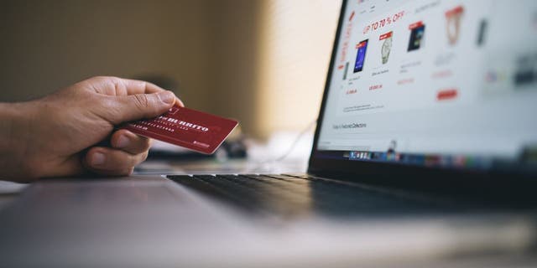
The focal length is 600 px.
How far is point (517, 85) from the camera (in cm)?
31.9
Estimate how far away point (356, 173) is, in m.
0.424
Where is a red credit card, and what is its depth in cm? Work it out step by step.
Position in the image: (185, 129)
Endpoints: (122, 126), (231, 131)
Apparent span = √((231 − 122)² + (131 − 126)²) = 109 px
Real span ≈ 8.4 cm
Distance = focal length × real span ÷ apparent span = 600 × 8.4 ÷ 109 = 46.2 cm
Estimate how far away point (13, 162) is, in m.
0.439
